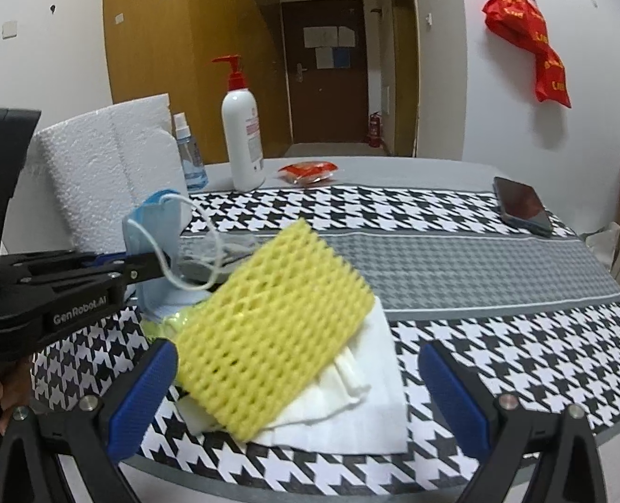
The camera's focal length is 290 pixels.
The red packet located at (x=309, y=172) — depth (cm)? About 39 centimetres.
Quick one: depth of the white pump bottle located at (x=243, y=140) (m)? Close to 0.36 metres.
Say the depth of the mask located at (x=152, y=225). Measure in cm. It's about 16 centimetres away.
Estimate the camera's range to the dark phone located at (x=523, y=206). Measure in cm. Roughly 31 centimetres.
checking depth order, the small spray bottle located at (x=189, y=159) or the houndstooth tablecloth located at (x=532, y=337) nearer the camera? I'd say the houndstooth tablecloth.
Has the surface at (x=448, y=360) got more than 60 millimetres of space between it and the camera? Yes.
